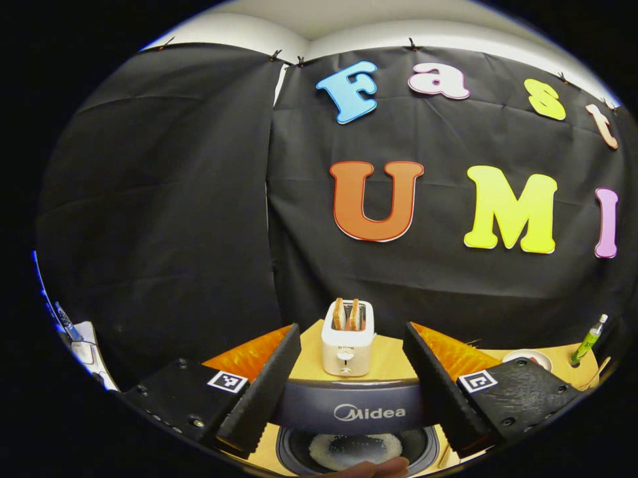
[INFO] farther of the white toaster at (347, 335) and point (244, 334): point (244, 334)
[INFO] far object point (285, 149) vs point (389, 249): point (285, 149)
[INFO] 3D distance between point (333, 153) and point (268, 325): 81.4 cm
